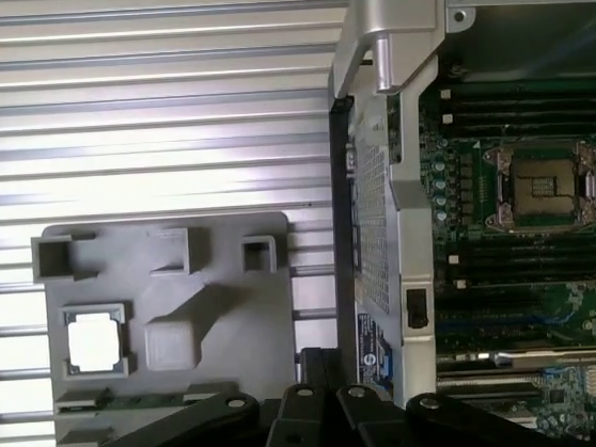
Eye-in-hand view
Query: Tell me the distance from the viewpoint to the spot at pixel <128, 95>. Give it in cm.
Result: about 37.0 centimetres
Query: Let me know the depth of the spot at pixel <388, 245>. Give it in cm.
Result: about 22.8 centimetres
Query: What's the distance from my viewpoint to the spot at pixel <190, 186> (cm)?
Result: about 37.1 centimetres
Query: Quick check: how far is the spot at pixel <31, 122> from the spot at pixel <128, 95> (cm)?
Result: about 9.0 centimetres
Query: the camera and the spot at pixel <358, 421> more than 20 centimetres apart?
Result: no
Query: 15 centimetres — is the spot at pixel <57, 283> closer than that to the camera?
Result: no
